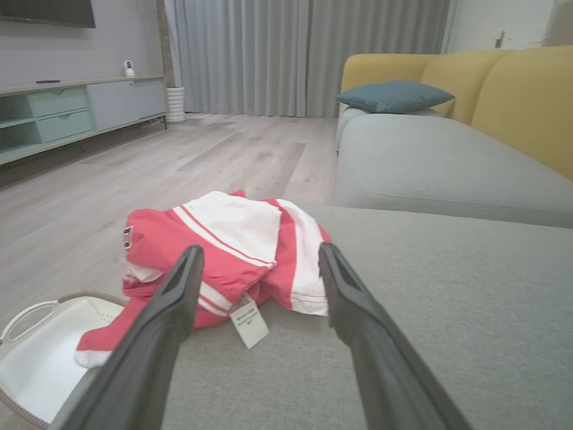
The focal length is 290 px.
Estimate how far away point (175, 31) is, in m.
3.586
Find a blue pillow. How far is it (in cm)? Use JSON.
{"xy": [398, 96], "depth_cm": 156.3}
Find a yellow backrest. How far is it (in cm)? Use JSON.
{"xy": [557, 109], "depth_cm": 83.2}
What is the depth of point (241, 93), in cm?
377.1
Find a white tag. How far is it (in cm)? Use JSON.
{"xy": [247, 318], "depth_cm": 26.1}
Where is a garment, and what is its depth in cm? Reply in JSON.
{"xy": [260, 237], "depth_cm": 31.9}
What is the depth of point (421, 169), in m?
0.704
